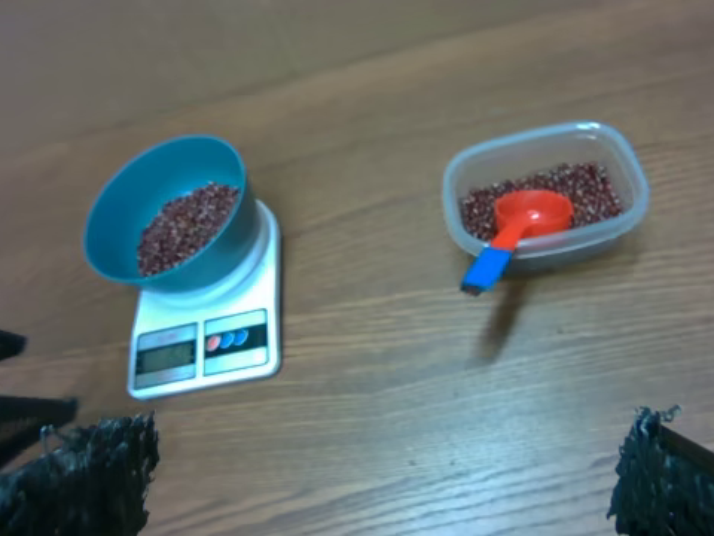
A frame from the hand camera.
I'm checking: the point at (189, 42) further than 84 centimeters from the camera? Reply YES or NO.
NO
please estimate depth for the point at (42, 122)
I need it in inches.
28.9 inches
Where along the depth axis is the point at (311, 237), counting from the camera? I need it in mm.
526 millimeters
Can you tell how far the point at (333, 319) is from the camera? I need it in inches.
18.4 inches
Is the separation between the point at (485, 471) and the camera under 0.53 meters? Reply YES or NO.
YES
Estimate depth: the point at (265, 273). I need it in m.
0.488 meters
